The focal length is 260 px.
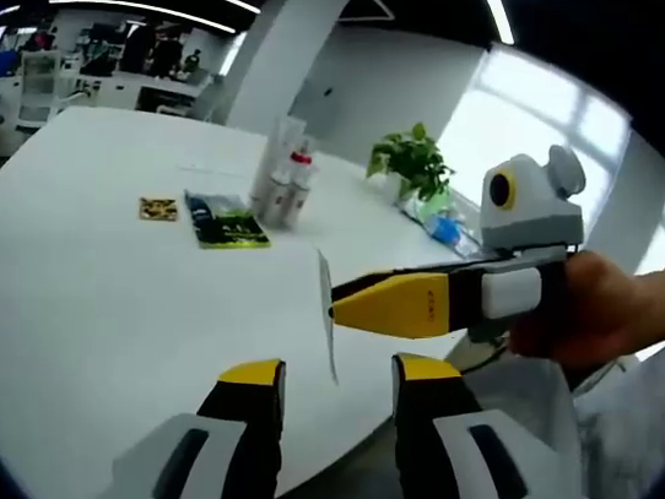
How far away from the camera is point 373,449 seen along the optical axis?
0.19m

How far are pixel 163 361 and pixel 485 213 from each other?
28.3cm

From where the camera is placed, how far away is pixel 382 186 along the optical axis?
1.33m

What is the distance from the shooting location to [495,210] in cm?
15.4

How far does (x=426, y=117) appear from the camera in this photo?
222.2cm

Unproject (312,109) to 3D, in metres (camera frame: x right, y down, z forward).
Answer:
(-0.280, -1.863, 3.122)

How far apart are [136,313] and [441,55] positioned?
3.09 meters

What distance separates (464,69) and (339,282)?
8.868 feet

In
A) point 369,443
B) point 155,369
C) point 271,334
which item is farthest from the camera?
point 271,334

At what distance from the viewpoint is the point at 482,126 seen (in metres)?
1.89

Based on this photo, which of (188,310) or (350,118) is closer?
(188,310)

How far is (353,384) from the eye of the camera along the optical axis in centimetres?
25.0

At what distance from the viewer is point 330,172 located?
3.505 feet

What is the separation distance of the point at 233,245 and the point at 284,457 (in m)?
0.28

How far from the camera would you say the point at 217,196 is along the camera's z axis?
44.4 cm

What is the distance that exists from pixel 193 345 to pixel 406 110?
2.77m

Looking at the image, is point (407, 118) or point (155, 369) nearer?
point (155, 369)

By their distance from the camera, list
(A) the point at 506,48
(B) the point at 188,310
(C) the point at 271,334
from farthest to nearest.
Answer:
(A) the point at 506,48 → (C) the point at 271,334 → (B) the point at 188,310

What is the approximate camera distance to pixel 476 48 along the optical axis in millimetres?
1754

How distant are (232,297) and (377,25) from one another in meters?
3.74

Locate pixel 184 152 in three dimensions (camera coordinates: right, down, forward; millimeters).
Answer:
(-379, -242, 554)

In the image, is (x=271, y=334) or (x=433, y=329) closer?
(x=433, y=329)

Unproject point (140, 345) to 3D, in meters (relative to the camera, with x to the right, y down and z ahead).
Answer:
(-0.168, 0.085, 0.171)
